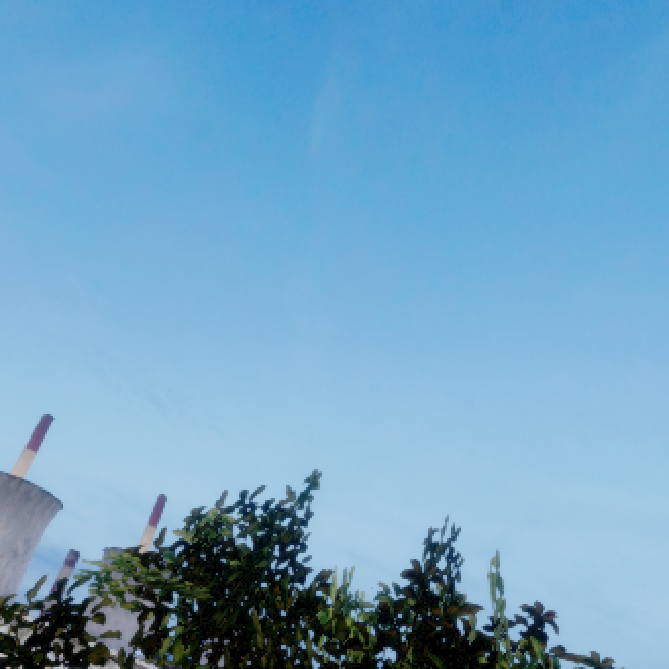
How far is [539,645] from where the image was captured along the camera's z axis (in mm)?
5038

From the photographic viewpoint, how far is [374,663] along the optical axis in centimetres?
486

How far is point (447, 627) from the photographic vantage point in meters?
4.74

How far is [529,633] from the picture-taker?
5600mm
